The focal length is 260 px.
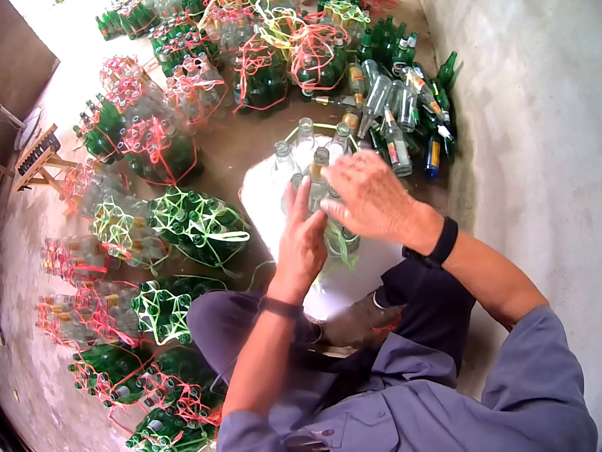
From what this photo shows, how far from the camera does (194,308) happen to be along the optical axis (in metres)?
0.394

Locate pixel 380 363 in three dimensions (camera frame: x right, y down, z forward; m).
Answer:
(0.151, 0.256, 0.421)

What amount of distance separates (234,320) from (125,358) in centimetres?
63.6

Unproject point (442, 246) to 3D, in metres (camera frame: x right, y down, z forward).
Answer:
(0.168, 0.025, 0.274)

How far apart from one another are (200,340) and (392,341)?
0.332 metres

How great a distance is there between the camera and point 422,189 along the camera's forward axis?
3.031 feet

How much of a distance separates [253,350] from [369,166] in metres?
0.308

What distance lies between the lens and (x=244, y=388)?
0.324 meters

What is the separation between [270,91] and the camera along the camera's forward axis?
2.878ft

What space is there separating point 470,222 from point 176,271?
1010 millimetres

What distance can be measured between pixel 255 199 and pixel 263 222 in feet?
0.235

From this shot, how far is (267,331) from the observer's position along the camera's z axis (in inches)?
14.18

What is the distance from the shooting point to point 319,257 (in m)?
0.389

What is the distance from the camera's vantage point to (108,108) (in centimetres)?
86.0

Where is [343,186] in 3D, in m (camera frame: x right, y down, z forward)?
(0.054, -0.049, 0.321)

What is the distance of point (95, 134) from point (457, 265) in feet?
4.147

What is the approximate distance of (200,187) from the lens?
3.054 feet

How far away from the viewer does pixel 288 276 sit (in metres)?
0.385
